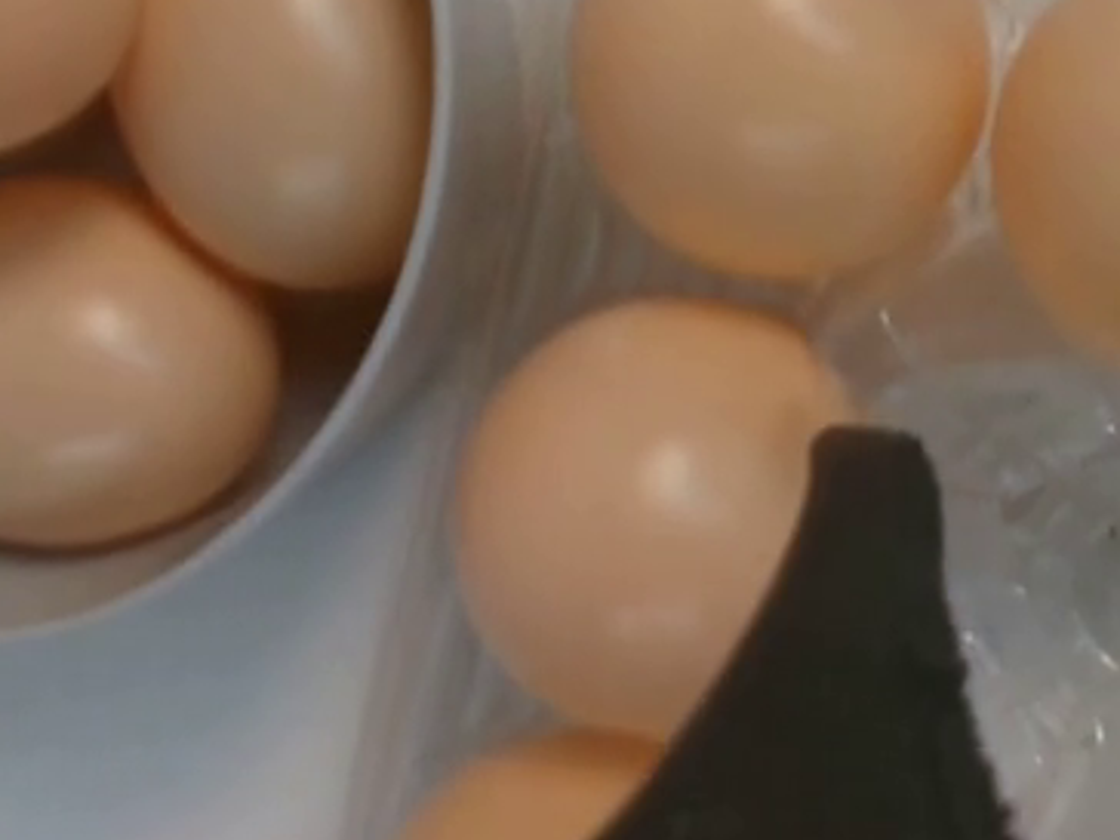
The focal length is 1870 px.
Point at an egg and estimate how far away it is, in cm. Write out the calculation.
Pixel: (644, 496)
Edges: (533, 697), (718, 301)
Span in pixels = √((718 − 533)² + (697 − 301)²) = 437 px
Real span ≈ 4.5 cm
Depth = focal length × real span / span in pixels = 1870 × 4.5 / 437 = 19.3 cm
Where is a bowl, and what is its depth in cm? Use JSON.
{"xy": [444, 161], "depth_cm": 18.7}
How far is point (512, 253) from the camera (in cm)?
22.9
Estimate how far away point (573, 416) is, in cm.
19.0
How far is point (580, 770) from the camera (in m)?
0.20
